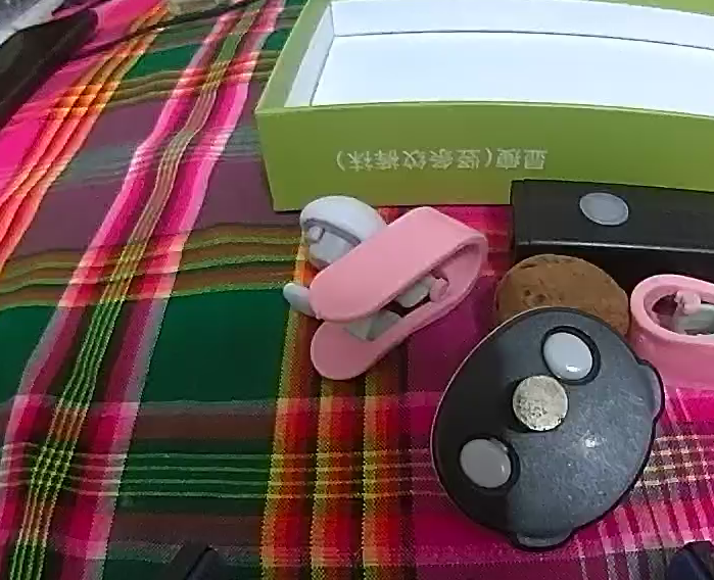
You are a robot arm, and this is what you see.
Distance to the spot at pixel [259, 19] exceeds distance to the spot at pixel [450, 14] by how much? (in centimetres)

5.4cm.

what depth is the spot at pixel [257, 540] at
(in centimetres)

12.0cm.

Straight-line distance, the spot at pixel [259, 19] to the spot at pixel [654, 569]? (in centimetres)

33.2cm.

Roughly how far is the spot at pixel [257, 540] from the spot at pixel [696, 218] in the actual scene? (in centimetres)

13.1cm.

Camera-to-spot at pixel [654, 569] range? (in centimetres)

10.4cm.

What is the depth value of the spot at pixel [696, 218]? (in centimetres)

14.5cm.

Let me know the depth of the spot at pixel [645, 150]. (in centimetres)

16.4cm.

How far is the spot at pixel [625, 161] from me, looking through this camera? (in centimetres)

16.8cm.

